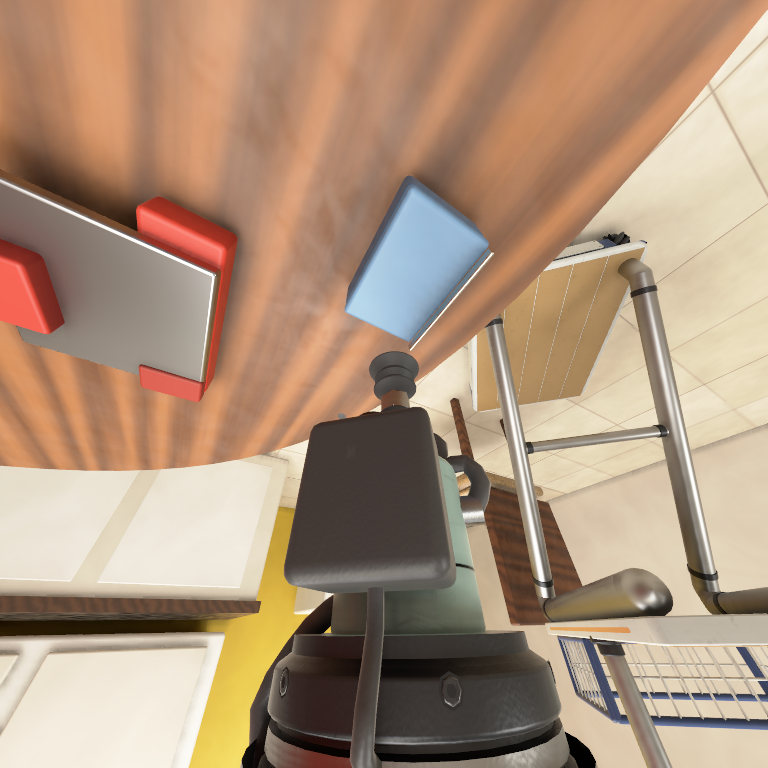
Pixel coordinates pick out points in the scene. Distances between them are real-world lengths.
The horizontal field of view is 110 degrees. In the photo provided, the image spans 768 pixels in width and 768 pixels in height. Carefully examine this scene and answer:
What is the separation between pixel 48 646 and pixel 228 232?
1.962 m

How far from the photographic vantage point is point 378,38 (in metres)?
0.129

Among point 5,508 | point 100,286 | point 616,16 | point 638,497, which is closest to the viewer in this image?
point 616,16

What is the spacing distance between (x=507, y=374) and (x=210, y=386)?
2.550 feet

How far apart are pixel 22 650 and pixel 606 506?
359.1 centimetres

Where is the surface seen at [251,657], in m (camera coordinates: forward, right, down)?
(2.063, -1.014, 2.094)

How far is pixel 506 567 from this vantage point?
94.2 centimetres

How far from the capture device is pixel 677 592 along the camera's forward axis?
1.840m

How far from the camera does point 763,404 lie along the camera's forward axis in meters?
1.598

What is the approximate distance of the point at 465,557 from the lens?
0.233 feet

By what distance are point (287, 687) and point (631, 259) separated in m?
1.147

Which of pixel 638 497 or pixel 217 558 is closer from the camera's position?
pixel 217 558

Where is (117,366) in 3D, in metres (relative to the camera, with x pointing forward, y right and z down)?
(0.238, -0.235, -0.015)

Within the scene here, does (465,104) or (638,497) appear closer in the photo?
(465,104)

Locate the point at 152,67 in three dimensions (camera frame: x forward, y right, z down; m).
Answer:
(0.135, -0.116, -0.159)

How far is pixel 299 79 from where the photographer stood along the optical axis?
0.139m

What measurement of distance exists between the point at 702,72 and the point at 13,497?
2.286m

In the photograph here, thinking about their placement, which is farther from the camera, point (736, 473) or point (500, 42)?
point (736, 473)

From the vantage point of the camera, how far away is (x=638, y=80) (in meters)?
0.141

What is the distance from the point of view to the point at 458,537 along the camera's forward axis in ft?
0.240

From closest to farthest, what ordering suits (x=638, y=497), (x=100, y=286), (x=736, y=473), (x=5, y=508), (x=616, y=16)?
(x=616, y=16)
(x=100, y=286)
(x=5, y=508)
(x=736, y=473)
(x=638, y=497)

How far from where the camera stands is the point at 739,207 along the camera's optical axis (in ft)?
2.741

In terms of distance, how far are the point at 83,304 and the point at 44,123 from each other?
0.101m
